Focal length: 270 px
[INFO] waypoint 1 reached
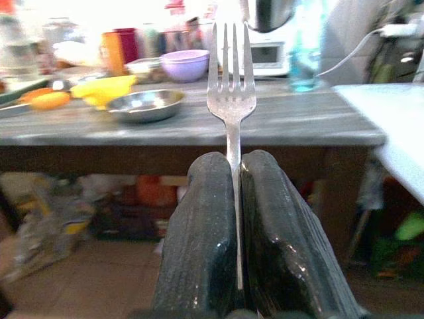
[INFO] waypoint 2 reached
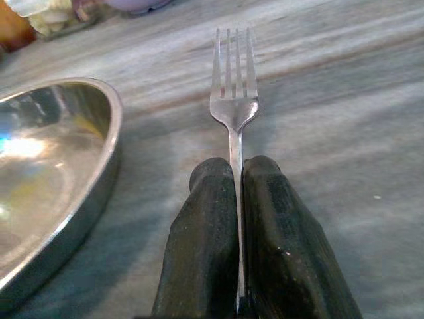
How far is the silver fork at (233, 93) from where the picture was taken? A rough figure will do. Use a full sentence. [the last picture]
Seen from the camera, the silver fork at (233, 93) lies at a depth of 143 mm.
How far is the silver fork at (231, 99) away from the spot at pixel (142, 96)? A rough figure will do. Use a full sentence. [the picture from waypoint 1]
The actual distance between the silver fork at (231, 99) and the spot at pixel (142, 96) is close to 508 mm.
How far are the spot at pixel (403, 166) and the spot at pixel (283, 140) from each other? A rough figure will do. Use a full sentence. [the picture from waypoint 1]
The segment joining the spot at pixel (403, 166) and the spot at pixel (283, 140) has a length of 167 mm.
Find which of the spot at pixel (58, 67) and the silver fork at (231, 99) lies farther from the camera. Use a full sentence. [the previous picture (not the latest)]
Of the spot at pixel (58, 67) and the silver fork at (231, 99), the more remote from the camera is the spot at pixel (58, 67).
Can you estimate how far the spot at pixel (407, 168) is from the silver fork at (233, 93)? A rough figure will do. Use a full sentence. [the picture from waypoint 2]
In the real scene, the silver fork at (233, 93) and the spot at pixel (407, 168) are separated by 84 mm, point to point.
